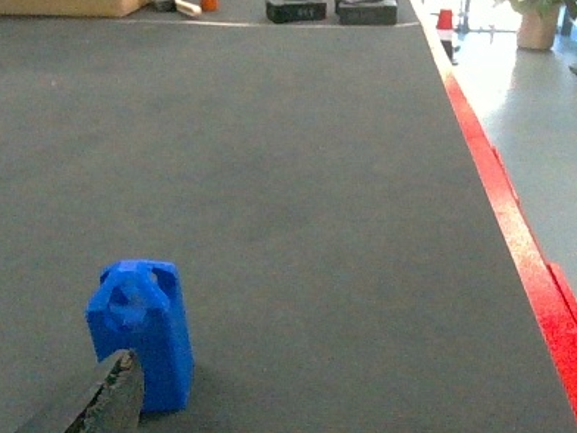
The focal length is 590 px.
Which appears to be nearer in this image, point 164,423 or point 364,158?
point 164,423

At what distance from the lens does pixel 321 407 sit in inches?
14.19

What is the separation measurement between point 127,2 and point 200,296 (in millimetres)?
1257

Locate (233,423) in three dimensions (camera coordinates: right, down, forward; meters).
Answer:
(-0.033, 0.124, 0.351)

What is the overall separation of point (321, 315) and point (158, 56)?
2.805ft

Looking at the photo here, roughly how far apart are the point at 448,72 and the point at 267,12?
65.1cm

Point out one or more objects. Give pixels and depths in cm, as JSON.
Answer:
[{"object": "red strip", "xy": [539, 301], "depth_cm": 45.8}]

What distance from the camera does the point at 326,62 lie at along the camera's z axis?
3.597 ft

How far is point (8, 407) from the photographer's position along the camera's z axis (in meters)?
0.370

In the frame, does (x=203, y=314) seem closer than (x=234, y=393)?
No

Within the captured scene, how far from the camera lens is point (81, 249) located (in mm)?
536

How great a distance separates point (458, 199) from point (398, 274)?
0.550 ft

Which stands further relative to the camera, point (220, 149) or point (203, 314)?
point (220, 149)

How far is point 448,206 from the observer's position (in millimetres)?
604

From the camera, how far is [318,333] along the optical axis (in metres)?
0.424

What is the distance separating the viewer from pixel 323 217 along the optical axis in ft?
1.924

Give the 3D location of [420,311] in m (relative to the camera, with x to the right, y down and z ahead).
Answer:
(0.101, 0.073, 0.444)

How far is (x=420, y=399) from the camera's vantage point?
0.363 meters
